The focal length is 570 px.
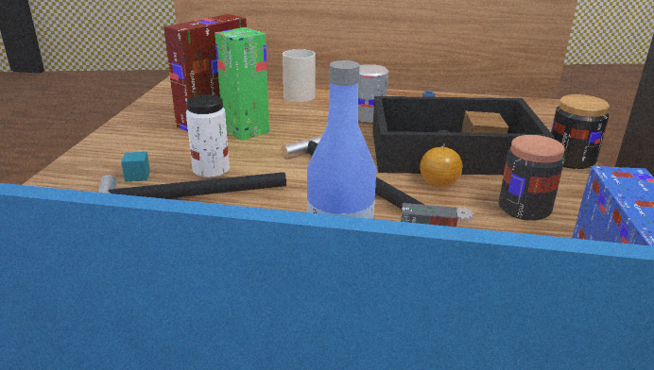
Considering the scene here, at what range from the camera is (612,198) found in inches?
24.77

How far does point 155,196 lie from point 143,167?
88mm

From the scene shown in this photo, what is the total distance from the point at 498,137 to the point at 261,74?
1.524 ft

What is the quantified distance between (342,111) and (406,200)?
348 mm

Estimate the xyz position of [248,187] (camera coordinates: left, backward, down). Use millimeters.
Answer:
(132, -956, 4)

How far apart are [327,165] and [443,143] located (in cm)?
41.8

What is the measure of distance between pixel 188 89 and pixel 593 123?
756 mm

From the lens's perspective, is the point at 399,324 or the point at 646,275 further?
the point at 399,324

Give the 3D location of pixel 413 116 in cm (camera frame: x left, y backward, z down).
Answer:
(-17.7, -118.1, -14.0)

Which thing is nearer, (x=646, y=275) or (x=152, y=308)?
(x=646, y=275)

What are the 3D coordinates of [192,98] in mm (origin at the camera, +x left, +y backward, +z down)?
(229, -973, -147)

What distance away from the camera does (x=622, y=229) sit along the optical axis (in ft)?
1.974

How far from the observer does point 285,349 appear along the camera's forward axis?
53.4 centimetres

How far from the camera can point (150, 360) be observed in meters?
0.572

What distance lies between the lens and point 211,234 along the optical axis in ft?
1.593

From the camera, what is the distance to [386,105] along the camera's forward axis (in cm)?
117.1

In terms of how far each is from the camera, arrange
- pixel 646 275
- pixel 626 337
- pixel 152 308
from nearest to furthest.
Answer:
pixel 646 275 → pixel 626 337 → pixel 152 308

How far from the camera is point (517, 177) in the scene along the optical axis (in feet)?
2.849

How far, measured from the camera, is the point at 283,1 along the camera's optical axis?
1501mm

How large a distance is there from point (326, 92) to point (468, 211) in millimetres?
627

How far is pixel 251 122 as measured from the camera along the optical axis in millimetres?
1153

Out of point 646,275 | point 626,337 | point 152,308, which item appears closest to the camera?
point 646,275
